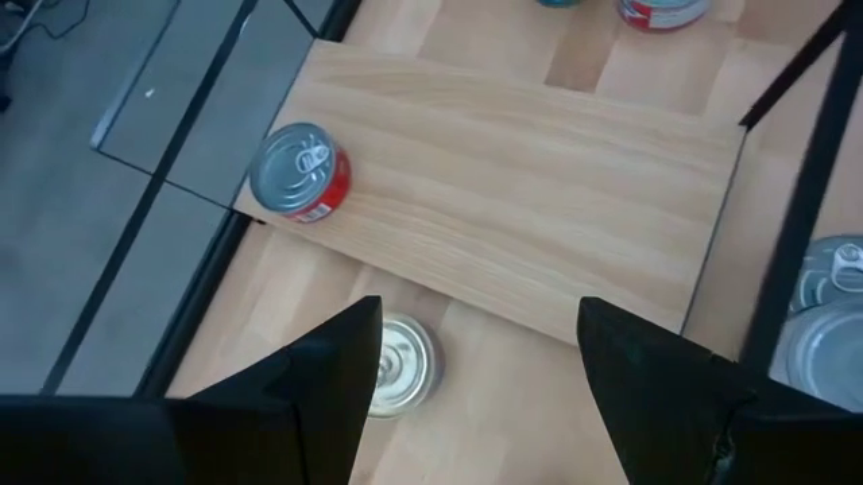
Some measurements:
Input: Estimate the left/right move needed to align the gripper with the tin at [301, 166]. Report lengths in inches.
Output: 5.0 inches to the left
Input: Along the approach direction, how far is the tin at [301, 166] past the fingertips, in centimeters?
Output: 28.4 centimeters
